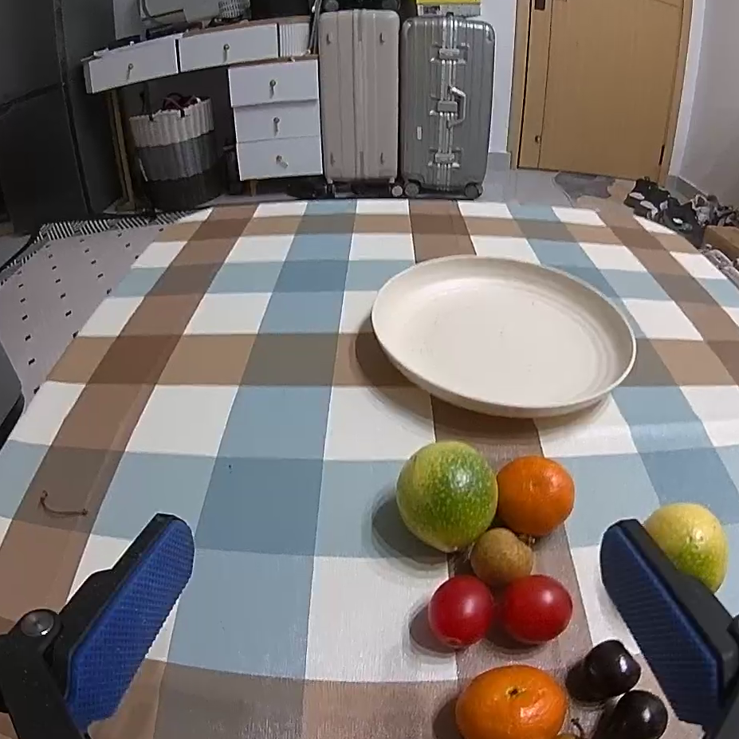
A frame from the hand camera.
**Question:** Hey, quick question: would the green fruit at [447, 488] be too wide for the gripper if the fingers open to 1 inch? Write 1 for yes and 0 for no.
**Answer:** 1

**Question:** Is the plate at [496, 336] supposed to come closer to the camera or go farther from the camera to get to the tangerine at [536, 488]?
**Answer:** closer

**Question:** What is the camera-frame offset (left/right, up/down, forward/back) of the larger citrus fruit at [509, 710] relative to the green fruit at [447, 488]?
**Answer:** 0.8 inches right / 3.1 inches down / 3.2 inches back

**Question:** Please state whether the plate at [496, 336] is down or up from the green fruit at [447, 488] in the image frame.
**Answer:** up

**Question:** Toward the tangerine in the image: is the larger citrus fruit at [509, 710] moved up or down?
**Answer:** up

